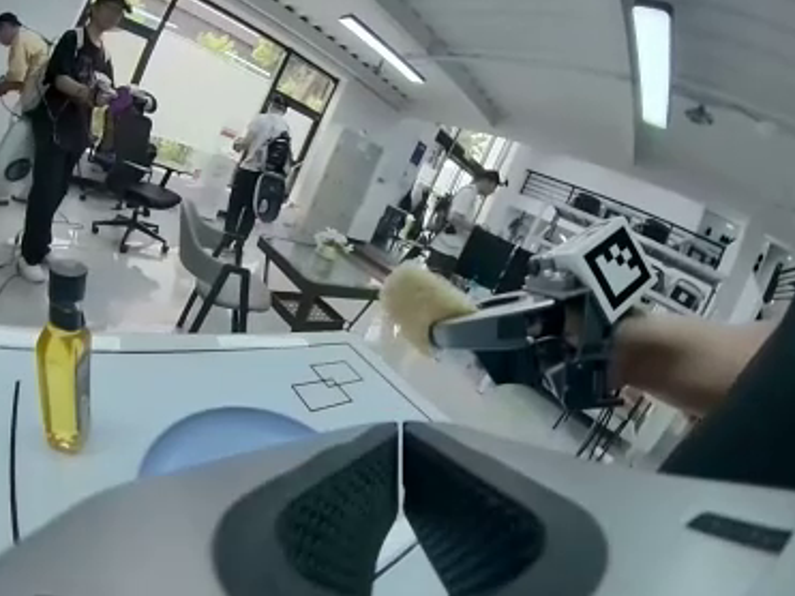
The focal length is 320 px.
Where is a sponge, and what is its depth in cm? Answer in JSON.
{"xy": [416, 299], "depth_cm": 27.8}
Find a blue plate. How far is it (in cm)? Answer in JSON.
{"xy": [226, 431], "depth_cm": 36.0}
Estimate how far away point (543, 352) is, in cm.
26.0
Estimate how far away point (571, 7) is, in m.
1.715
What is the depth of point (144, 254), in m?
2.186
